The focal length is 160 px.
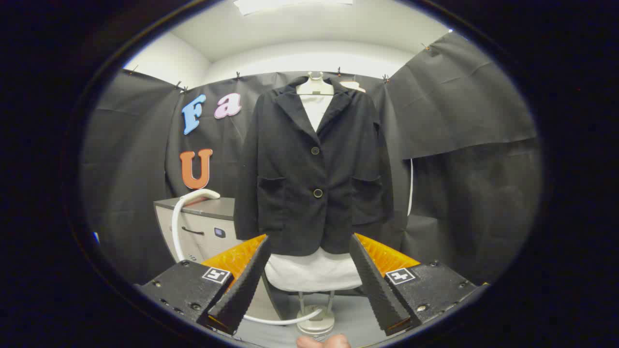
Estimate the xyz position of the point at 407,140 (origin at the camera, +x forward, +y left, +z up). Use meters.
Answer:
(0.822, -0.584, 0.249)

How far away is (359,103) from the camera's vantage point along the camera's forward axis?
480 mm

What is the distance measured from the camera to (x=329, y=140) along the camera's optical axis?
43.7 cm

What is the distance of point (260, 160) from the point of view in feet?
1.36

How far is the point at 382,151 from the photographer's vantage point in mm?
477

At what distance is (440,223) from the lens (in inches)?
24.50

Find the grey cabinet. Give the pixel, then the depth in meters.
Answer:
(203, 231), 0.403 meters

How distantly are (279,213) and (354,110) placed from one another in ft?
1.41

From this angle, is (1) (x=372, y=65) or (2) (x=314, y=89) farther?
(1) (x=372, y=65)

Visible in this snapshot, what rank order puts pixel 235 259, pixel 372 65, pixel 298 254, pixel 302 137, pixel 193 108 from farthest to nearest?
pixel 372 65
pixel 193 108
pixel 302 137
pixel 298 254
pixel 235 259

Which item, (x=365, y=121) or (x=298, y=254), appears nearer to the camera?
(x=298, y=254)

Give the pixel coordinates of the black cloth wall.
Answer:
(464,145)

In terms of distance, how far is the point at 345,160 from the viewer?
429 mm

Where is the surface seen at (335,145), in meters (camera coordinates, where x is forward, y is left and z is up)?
(0.436, -0.062, 0.100)

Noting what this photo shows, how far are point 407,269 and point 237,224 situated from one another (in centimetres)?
43.0

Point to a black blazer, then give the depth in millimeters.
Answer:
[314,169], 416 millimeters

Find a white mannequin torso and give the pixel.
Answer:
[314, 270]

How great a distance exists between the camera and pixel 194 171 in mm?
838

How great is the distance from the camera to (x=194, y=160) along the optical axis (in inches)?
33.07

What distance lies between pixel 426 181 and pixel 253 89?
1363mm

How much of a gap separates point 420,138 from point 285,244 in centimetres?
86.8
